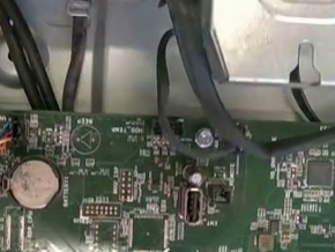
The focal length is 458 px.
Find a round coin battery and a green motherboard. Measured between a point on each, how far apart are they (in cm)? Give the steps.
Round coin battery: pixel (31, 183), depth ≈ 18.9 cm
Green motherboard: pixel (145, 233), depth ≈ 19.9 cm
Offset in the image plane ≈ 5.2 cm
Depth offset = 19.9 − 18.9 = 1.0 cm
Total distance = √(offset in the image plane² + depth offset²) = √(5.2² + 1.0²) = 5.3 cm
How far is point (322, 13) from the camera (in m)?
0.11
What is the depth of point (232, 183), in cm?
19.9
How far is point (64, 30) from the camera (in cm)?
21.0
